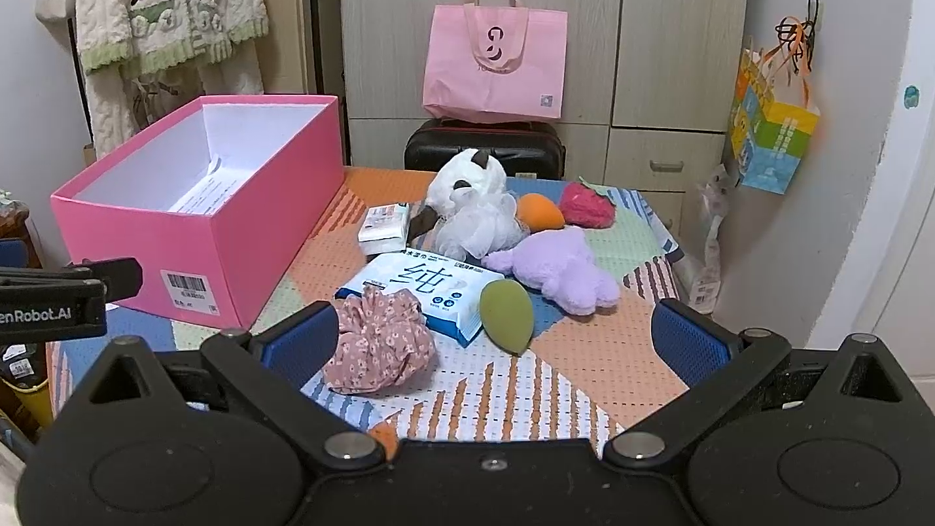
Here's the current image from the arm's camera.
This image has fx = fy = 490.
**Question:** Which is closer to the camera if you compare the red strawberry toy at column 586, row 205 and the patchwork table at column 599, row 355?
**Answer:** the patchwork table

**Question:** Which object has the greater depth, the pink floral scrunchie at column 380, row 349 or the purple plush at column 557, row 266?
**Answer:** the purple plush

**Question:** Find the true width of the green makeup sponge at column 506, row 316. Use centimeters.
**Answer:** around 4.0cm

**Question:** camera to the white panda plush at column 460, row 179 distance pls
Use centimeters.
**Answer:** around 47.9cm

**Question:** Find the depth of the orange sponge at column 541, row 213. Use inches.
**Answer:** around 18.8in

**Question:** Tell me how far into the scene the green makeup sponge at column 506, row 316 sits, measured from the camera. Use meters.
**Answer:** around 0.345m

